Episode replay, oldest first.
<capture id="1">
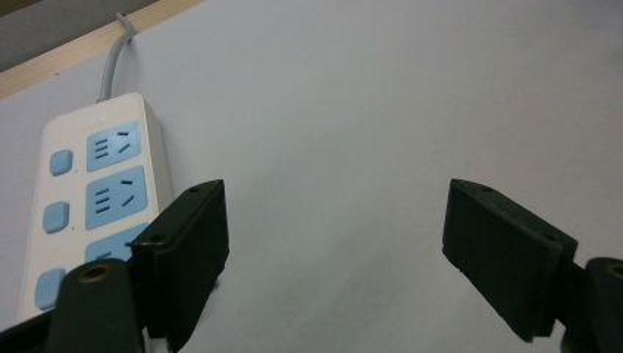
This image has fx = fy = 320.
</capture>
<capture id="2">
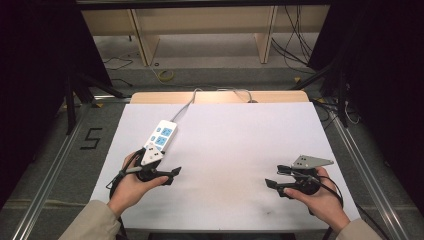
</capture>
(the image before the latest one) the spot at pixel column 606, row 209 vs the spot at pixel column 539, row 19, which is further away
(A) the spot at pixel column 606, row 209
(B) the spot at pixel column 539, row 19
B
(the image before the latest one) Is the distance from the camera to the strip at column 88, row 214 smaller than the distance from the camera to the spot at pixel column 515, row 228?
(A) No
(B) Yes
A
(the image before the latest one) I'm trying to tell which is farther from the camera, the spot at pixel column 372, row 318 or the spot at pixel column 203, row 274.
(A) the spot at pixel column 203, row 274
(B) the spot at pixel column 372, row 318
B
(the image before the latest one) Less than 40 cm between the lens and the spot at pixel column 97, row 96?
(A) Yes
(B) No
A
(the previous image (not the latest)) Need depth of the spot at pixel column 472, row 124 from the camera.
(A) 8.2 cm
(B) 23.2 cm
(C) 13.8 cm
B
